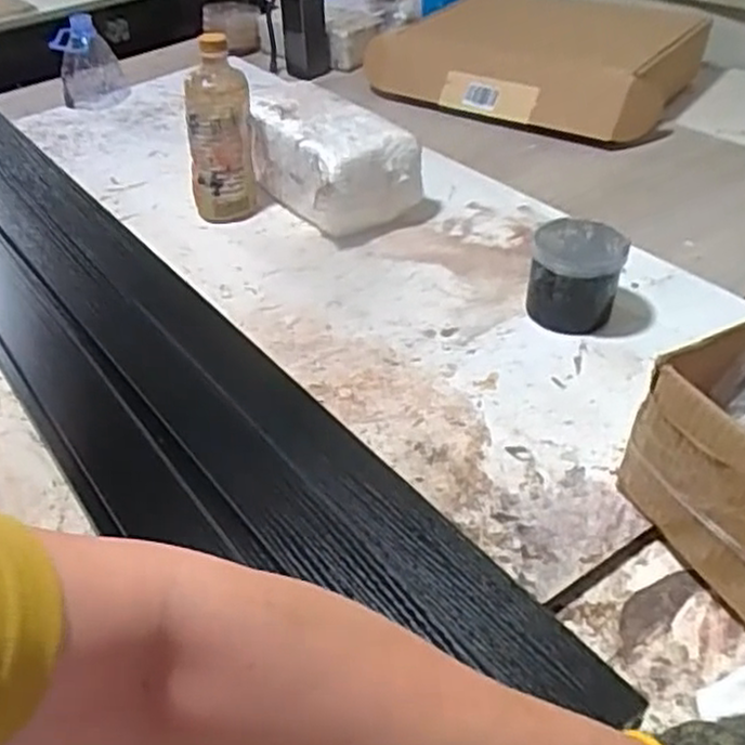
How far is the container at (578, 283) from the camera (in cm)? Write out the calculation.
Edges: (577, 218), (577, 335)
Actual size ~ 10.7 cm
Apparent size = 335 - 218 = 117 px
Focal length ~ 800 px
Depth = focal length * actual size / apparent size = 800 * 10.7 / 117 = 73.2 cm
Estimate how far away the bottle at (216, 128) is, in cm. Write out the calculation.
Edges: (211, 32), (225, 222)
Actual size ~ 21.5 cm
Apparent size = sqrt((225 - 211)**2 + (222 - 32)**2) = 191 px
Depth = focal length * actual size / apparent size = 800 * 21.5 / 191 = 90.1 cm
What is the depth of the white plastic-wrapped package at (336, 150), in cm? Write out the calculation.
Edges: (250, 112), (422, 198)
Actual size ~ 22.3 cm
Apparent size = sqrt((422 - 250)**2 + (198 - 112)**2) = 192 px
Depth = focal length * actual size / apparent size = 800 * 22.3 / 192 = 92.9 cm
